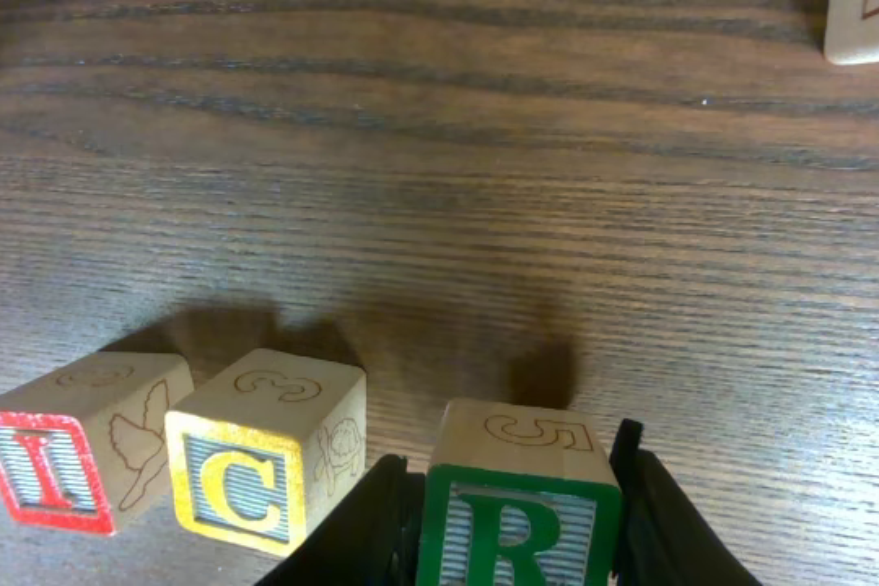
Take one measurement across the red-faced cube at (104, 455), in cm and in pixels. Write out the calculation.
Physical size ≈ 4.0 cm
Edge pixels: (65, 366), (132, 516)
Size in pixels = √((132 - 65)² + (516 - 366)²) = 164 px
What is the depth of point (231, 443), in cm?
9.9
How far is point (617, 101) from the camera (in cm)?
9.5
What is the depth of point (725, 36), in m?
0.09
